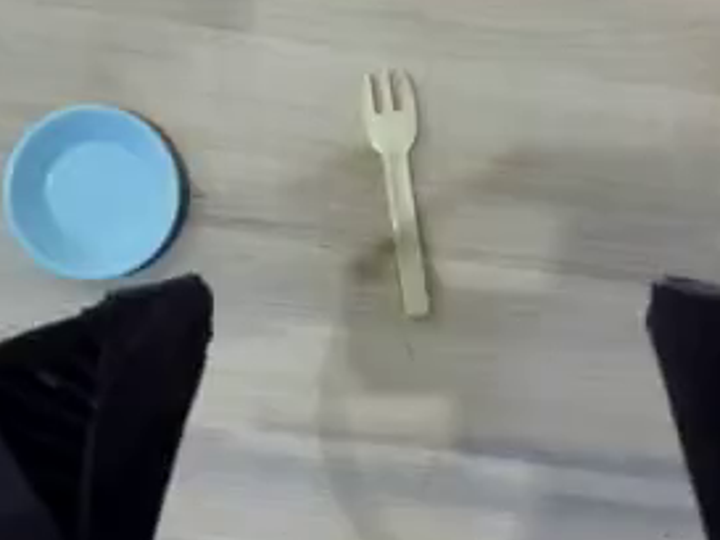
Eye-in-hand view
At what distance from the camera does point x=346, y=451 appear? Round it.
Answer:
45 cm
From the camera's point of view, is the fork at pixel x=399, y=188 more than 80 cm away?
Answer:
no
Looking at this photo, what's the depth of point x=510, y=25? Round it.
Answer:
43 cm
